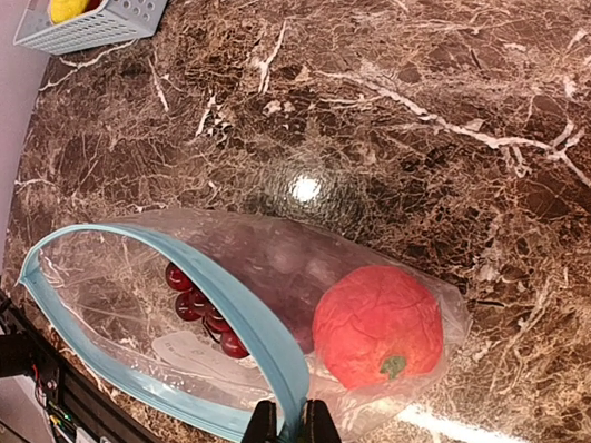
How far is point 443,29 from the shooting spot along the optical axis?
240 mm

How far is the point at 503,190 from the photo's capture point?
216 millimetres

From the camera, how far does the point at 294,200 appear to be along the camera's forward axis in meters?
0.281

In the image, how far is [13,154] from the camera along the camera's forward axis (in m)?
0.544

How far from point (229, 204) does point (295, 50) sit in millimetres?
138

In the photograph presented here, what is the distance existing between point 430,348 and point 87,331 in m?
0.158

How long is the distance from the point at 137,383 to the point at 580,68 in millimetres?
322

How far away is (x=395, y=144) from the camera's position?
251 millimetres

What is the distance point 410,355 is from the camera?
0.493ft

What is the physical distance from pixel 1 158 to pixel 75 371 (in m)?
0.404

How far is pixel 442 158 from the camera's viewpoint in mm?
236

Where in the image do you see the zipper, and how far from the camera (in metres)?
[268, 340], 0.088 metres

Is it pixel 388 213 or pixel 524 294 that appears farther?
pixel 388 213

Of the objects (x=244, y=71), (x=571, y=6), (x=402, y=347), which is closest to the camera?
(x=402, y=347)

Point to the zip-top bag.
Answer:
(279,249)

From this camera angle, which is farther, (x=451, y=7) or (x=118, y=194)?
(x=118, y=194)

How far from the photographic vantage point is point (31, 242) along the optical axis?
18.54 inches

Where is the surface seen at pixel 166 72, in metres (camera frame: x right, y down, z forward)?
(-0.134, -0.155, 0.362)

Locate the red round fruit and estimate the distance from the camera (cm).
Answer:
[377, 326], 15.6 cm

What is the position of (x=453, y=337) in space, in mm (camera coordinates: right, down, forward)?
(97, 71, 214)
